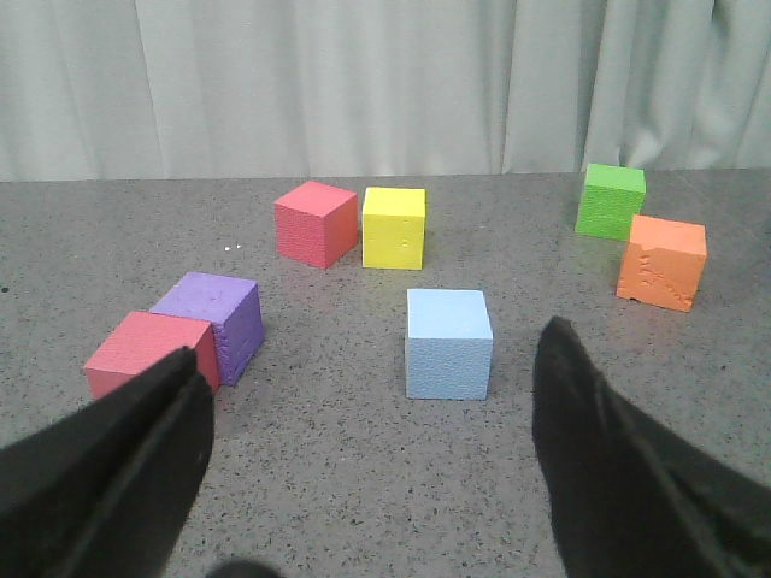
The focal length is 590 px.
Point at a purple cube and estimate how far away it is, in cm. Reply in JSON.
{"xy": [221, 300], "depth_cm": 44.2}
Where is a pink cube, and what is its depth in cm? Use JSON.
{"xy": [317, 216], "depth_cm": 55.9}
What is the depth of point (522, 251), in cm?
62.6
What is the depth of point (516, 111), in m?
0.746
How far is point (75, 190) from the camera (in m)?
0.732
